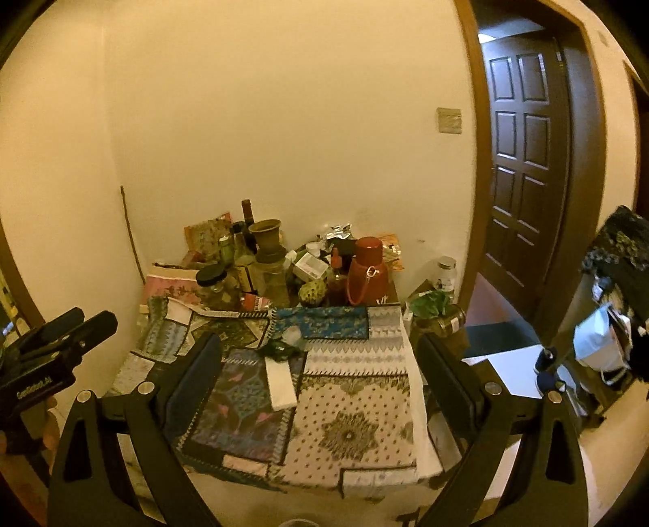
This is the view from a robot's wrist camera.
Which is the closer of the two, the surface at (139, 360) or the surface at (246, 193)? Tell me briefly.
The surface at (139, 360), by the look of it.

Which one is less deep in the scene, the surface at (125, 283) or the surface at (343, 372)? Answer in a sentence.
The closer one is the surface at (343, 372).

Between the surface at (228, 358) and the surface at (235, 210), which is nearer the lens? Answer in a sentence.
The surface at (228, 358) is closer to the camera.

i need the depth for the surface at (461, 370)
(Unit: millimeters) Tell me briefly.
Looks like 78 millimetres.

